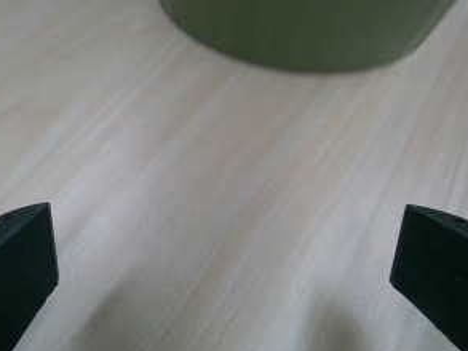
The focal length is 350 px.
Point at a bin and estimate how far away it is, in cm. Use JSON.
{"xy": [301, 32], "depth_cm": 14.6}
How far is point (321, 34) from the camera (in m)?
0.145
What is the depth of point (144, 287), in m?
0.115
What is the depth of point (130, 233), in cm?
12.5
